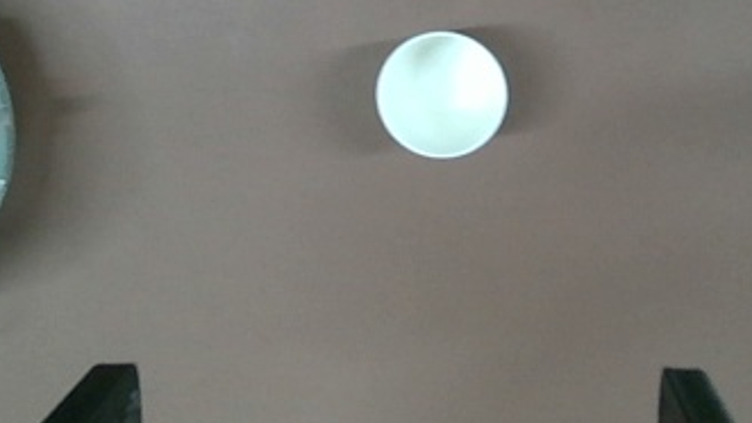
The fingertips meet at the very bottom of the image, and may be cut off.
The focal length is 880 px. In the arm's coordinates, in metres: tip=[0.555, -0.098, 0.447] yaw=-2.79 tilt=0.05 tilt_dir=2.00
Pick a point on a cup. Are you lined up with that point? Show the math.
Cup: at (439, 85)
Going straight down, the gripper lands at: (436, 92)
Gap right in the image ≈ 0.001 m
Gap up in the image ≈ 0.004 m
Image right, in the arm's axes = (cos(yaw), sin(yaw)) = (cos(-2.79), sin(-2.79)) = (-0.939, -0.344)
Image up, in the arm's axes = (-sin(yaw), cos(yaw)) = (0.344, -0.939)
Move = gap right × image right + gap up × image up = 0.001 × (-0.939, -0.344) + 0.004 × (0.344, -0.939) = (0.000, -0.004) m
Goal = tip + move = (0.555, -0.098) + (0.000, -0.004) = (0.555, -0.102) m
Distance to move = √(0.000² + (-0.004)²) = 0.004 m
Lined up (within 0.02 m)? 0.004 < 0.02, so yes
